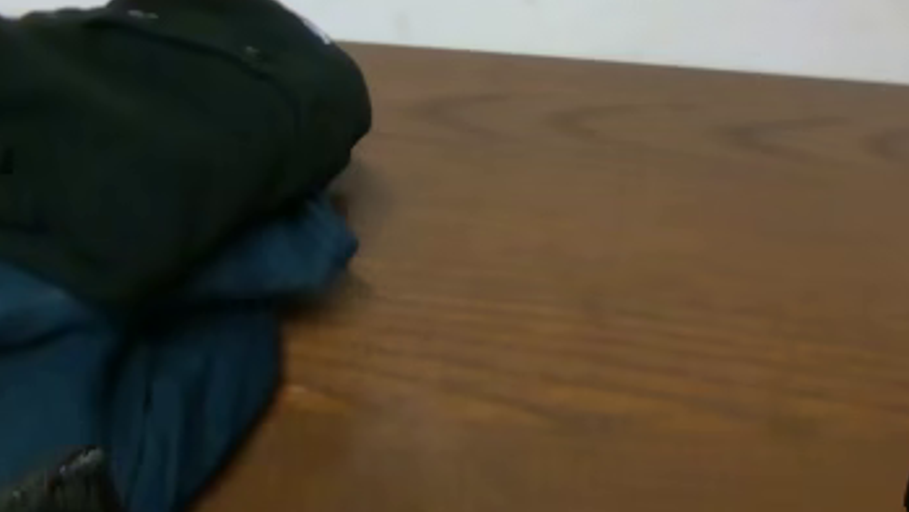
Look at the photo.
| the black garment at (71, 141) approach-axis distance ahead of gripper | 165 mm |
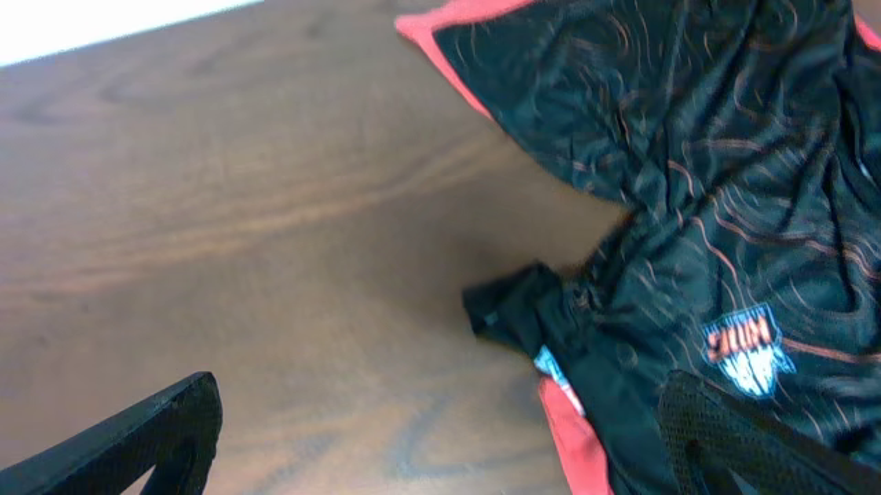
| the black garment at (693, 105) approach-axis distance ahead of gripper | 361 mm |
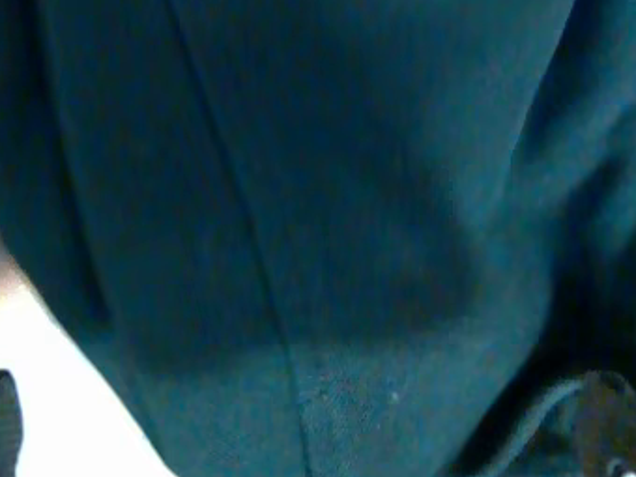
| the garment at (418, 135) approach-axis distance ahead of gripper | 38 mm |
